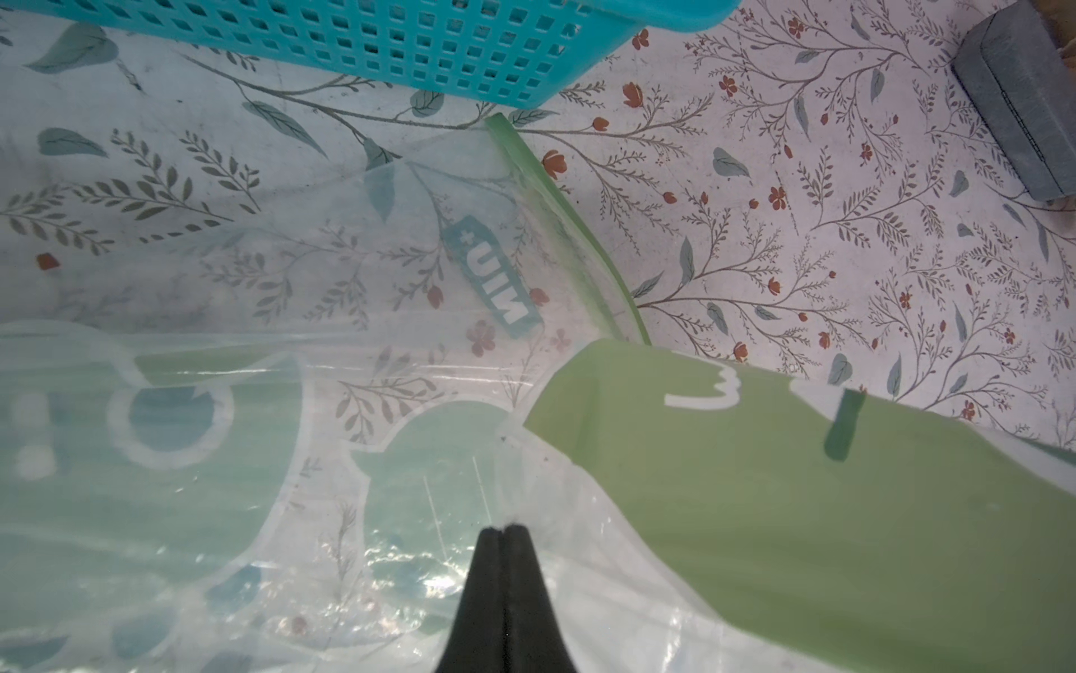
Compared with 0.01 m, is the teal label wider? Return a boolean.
true
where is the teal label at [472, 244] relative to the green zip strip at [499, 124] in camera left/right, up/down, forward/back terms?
0.014 m to the left, then 0.062 m down, then 0.008 m back
